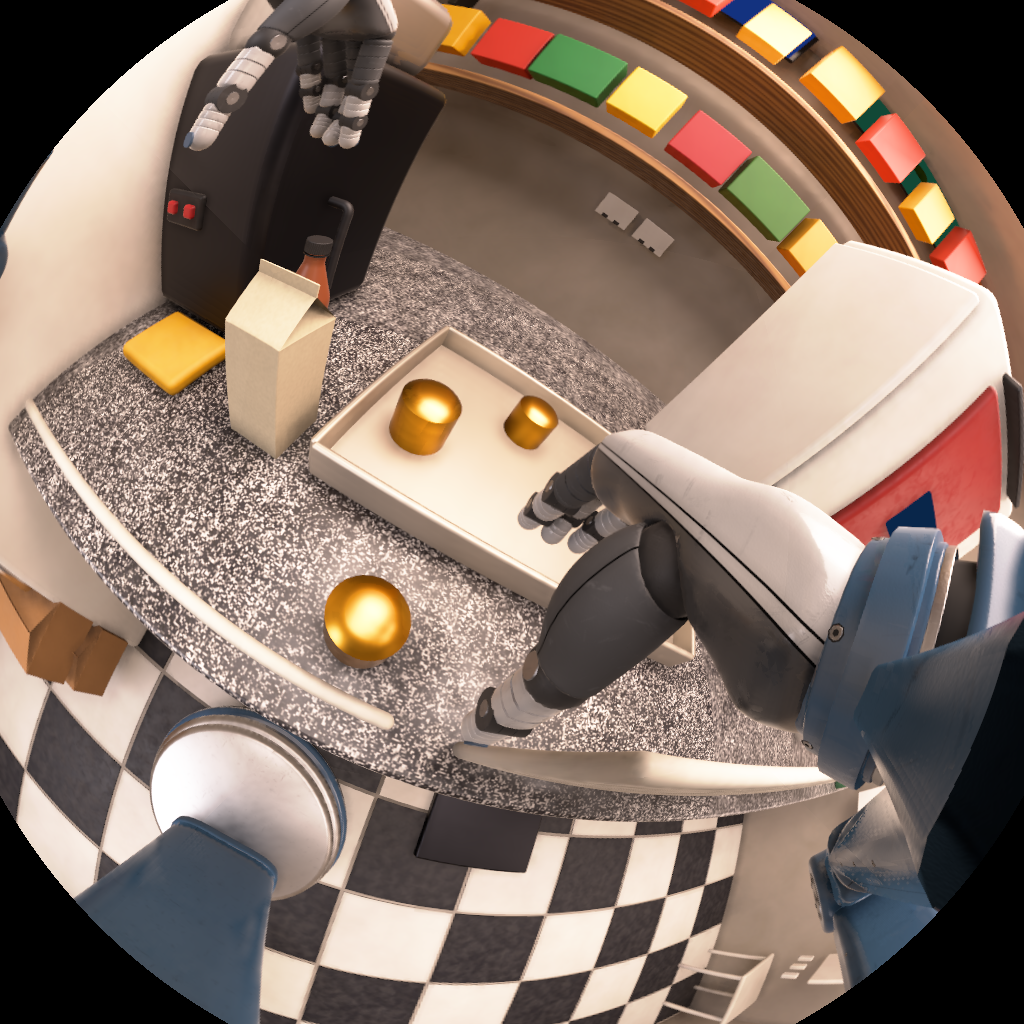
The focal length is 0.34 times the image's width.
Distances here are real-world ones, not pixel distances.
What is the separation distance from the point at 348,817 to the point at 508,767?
1.108 metres

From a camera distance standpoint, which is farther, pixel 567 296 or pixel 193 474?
pixel 567 296

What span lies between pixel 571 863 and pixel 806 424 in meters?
1.738

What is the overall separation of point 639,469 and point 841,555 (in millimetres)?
77

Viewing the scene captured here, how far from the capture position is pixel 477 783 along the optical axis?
29.7cm

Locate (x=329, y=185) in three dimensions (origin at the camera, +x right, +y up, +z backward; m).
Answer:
(-0.263, 0.470, -0.301)

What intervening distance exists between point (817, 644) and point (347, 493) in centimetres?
42.9

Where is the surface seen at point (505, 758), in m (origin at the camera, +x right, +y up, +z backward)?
(-0.005, -0.190, -0.226)

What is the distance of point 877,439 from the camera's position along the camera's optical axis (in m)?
0.298

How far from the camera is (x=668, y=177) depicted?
0.687 m

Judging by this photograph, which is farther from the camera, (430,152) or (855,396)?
(430,152)

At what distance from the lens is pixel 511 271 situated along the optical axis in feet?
4.862

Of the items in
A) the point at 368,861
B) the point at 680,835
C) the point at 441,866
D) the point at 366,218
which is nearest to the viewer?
the point at 366,218

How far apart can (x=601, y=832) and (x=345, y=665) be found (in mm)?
1624

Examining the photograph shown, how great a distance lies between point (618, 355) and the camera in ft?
5.488

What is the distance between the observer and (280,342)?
0.815ft

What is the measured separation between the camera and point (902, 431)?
26.9 cm

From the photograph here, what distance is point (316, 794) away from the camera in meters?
0.586

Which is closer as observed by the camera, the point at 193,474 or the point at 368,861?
the point at 193,474

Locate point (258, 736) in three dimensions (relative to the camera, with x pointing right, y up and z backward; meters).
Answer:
(-0.638, -0.565, -0.597)

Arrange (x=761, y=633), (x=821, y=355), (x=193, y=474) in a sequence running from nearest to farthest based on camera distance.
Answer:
(x=761, y=633), (x=193, y=474), (x=821, y=355)

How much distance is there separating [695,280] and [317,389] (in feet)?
5.607

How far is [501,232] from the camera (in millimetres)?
1337
